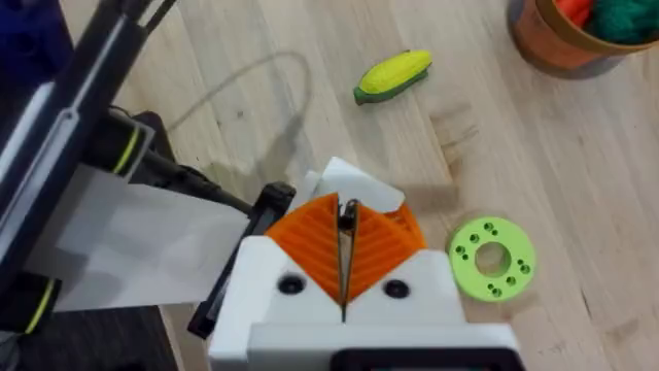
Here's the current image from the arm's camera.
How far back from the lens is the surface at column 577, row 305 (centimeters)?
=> About 41 centimeters.
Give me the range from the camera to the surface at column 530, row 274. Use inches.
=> It's 16 inches away.
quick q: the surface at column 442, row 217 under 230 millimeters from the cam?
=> nope
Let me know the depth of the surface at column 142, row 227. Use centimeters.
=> Roughly 17 centimeters.
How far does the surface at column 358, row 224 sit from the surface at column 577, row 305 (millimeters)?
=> Just about 371 millimeters.
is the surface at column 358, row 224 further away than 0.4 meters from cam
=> nope
